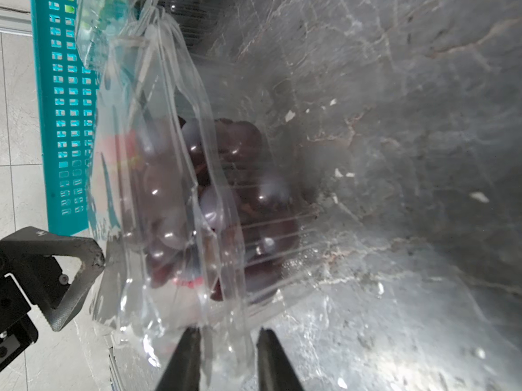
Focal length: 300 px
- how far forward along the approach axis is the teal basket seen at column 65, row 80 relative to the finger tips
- Approximately 25.0 centimeters.
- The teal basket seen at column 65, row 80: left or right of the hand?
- Left, as far as I can tell.
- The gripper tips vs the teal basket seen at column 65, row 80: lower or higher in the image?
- The gripper tips are lower in the image.
